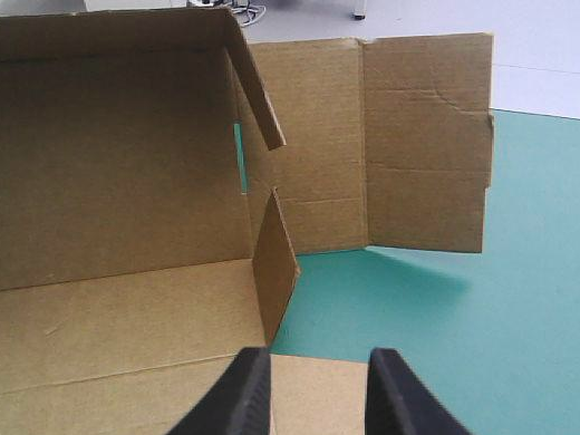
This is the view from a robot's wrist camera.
If the end effector travels 10 cm straight along where it's pointed, does it stop short of the flat board located at x=103, y=336?
Answer:
yes
By how much, and which way, is the flat board located at x=103, y=336 off to the side of the gripper (centimetres)? No need to be exact.
Answer:
16 cm to the left, approximately.
